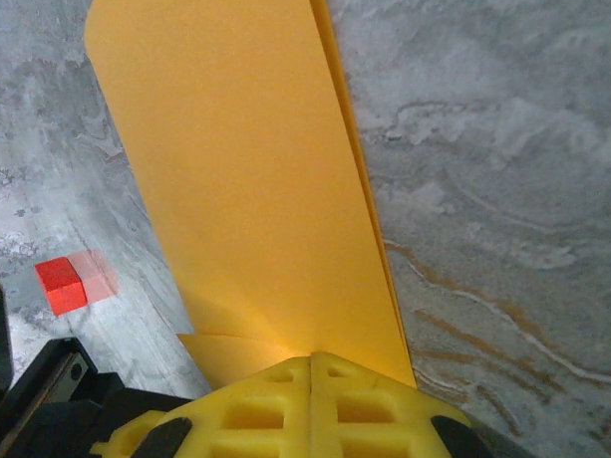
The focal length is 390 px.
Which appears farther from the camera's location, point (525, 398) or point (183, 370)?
point (183, 370)

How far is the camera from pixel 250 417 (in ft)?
0.239

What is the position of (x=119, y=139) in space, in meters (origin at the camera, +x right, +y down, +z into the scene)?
(-0.078, -0.038, 0.163)

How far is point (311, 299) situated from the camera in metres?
0.087

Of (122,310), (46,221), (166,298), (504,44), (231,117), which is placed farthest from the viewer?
(46,221)

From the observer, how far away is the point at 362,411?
72mm

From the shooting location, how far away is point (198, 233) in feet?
0.402

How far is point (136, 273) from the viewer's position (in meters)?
0.204

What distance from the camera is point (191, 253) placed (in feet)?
0.436

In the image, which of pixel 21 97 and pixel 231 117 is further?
pixel 21 97

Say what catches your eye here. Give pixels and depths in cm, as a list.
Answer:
- small red block (62, 285): 36.8 cm

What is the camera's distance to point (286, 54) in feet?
0.228

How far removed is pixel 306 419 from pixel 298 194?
4.1 cm

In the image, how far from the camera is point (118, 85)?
0.135 meters

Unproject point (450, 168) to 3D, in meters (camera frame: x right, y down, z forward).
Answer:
(0.020, -0.008, 0.054)

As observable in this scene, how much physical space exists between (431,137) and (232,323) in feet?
0.302

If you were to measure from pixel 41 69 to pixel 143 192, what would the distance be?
16.0cm

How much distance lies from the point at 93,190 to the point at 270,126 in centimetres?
18.7
